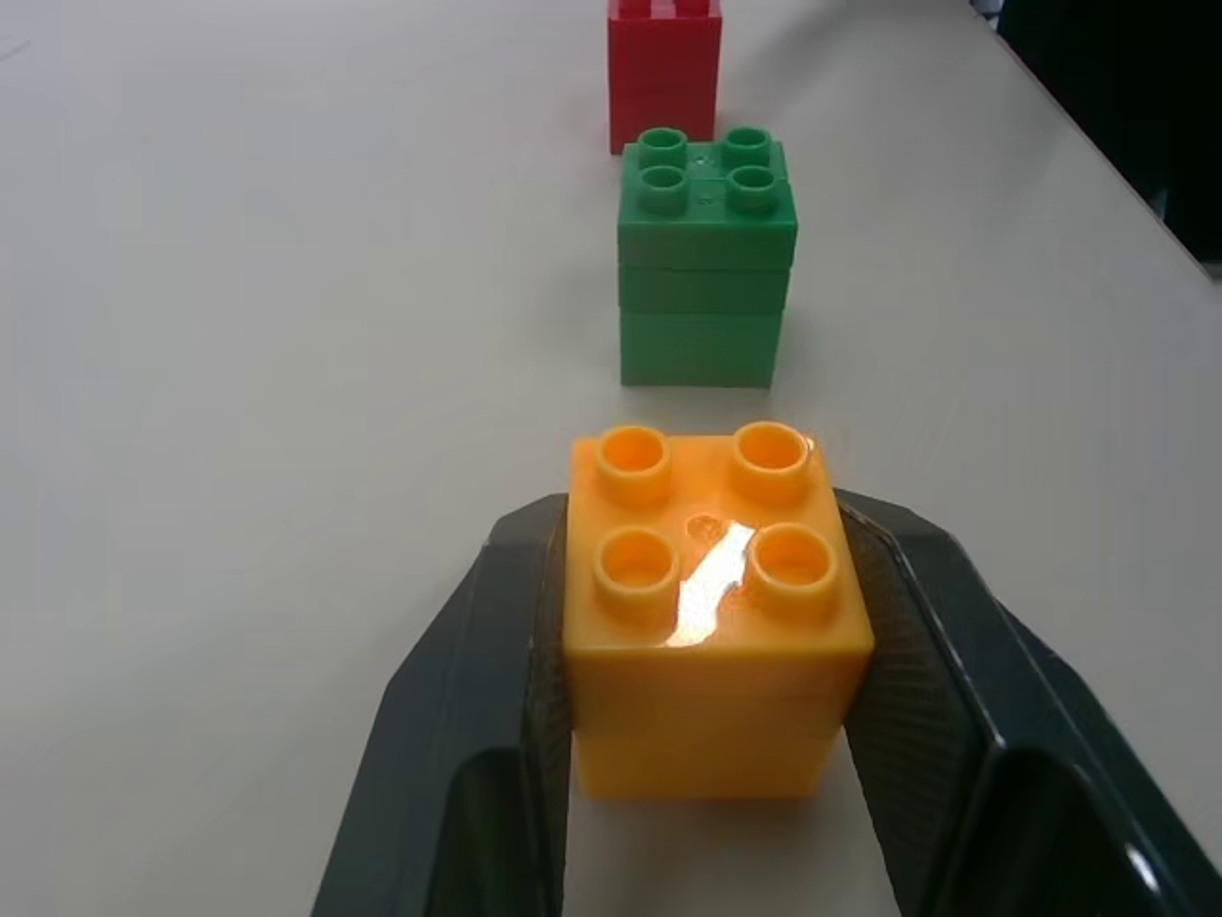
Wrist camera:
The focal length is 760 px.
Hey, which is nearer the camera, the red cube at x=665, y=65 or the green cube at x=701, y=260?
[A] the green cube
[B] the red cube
A

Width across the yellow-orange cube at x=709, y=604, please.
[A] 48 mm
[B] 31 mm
B

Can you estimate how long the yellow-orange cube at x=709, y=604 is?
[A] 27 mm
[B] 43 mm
B

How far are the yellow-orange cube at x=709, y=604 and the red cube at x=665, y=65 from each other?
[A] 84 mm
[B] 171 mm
B

